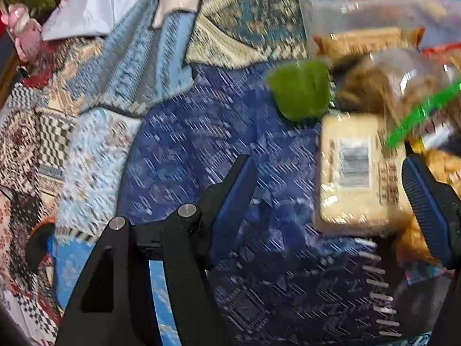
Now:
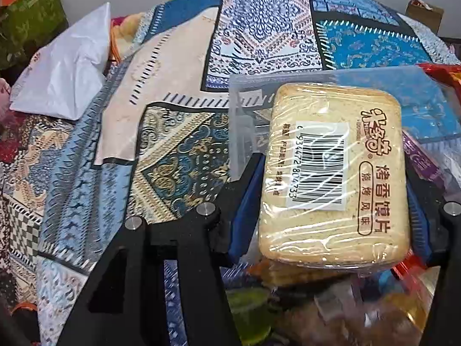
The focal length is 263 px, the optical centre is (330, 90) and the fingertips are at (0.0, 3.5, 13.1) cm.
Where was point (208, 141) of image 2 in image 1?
out of view
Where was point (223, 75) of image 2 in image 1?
out of view
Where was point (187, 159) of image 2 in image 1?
[248, 3]
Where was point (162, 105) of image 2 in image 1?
out of view
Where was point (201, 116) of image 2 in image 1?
out of view
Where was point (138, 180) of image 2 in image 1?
[202, 20]
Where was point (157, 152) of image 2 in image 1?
[218, 2]
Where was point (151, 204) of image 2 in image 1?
[215, 34]
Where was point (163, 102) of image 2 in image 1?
out of view
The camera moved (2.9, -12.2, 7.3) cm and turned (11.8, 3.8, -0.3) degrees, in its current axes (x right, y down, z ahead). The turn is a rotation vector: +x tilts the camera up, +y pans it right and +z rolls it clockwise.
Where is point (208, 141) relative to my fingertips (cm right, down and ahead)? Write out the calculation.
Match in image 1: out of view, so can't triangulate
Depth ≈ 26.9 cm
Right of the camera ≈ -13.9 cm
Down from the camera ≈ 5.6 cm
Offset = (right, down, depth) - fingertips = (-13.9, 5.6, 26.9) - (0.0, 3.5, 13.1) = (-13.9, 2.1, 13.8) cm
If I closed now, would that point be between the fingertips? no
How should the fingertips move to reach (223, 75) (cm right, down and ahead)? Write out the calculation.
Match in image 1: out of view, so can't triangulate
Depth ≈ 34.0 cm
Right of the camera ≈ -14.9 cm
Down from the camera ≈ -2.2 cm
Offset = (right, down, depth) - fingertips = (-14.9, -2.2, 34.0) - (0.0, 3.5, 13.1) = (-14.9, -5.7, 20.9) cm
If I closed now, would that point be between the fingertips? no
